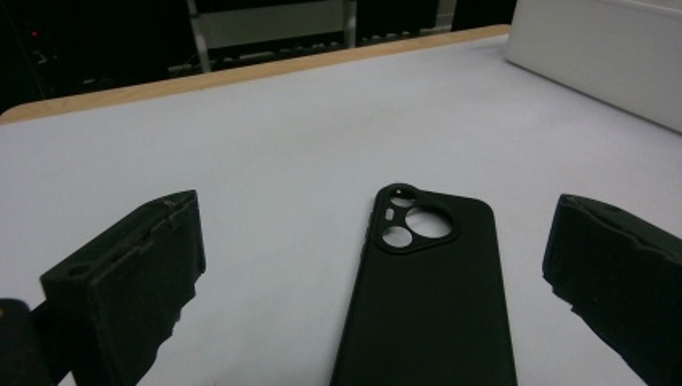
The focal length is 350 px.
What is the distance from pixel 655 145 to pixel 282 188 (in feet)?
1.083

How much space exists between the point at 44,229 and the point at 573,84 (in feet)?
1.646

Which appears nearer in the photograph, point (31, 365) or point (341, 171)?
point (31, 365)

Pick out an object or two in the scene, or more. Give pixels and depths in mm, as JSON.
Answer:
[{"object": "black phone case", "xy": [427, 296], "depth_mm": 176}]

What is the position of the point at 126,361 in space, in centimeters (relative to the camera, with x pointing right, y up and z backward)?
(-3.8, -3.0, -6.2)

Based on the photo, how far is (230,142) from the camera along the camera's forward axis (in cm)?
30.0

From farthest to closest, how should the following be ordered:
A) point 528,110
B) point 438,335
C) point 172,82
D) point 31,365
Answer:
point 172,82 → point 528,110 → point 438,335 → point 31,365

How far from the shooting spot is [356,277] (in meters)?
0.187

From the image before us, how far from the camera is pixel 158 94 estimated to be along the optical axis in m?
0.409

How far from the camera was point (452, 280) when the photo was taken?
183 millimetres

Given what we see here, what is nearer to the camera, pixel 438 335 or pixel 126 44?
pixel 438 335

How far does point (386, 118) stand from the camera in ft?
1.110

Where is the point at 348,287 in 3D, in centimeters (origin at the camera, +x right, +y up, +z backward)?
(0.4, -5.1, -19.2)

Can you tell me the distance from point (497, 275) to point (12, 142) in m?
0.387

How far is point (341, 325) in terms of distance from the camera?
0.174m

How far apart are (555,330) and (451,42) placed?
0.492m

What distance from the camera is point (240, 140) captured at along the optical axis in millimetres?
304

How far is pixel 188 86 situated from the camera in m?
0.432
